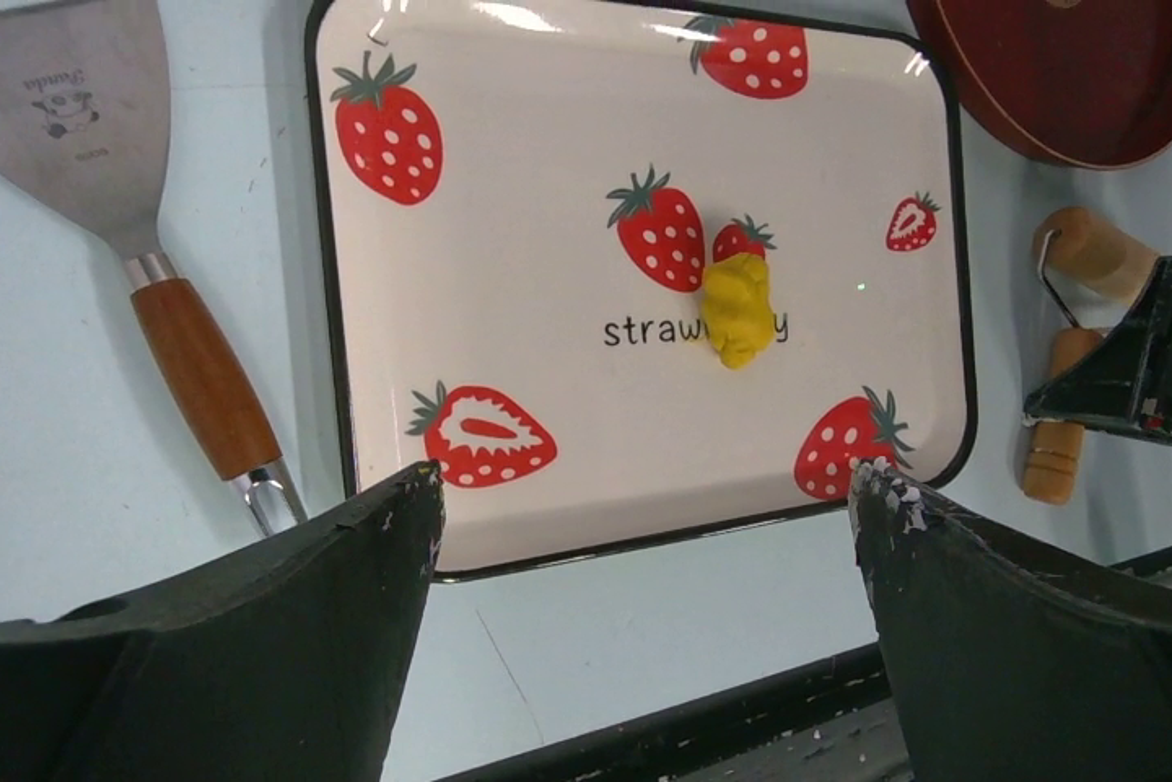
depth to the strawberry-print tray: 338 mm.
the handle at (197, 362) observed depth: 260 mm.
the handle at (197, 362) span: 76 mm.
the wooden roller at (1099, 253) camera distance: 456 mm.
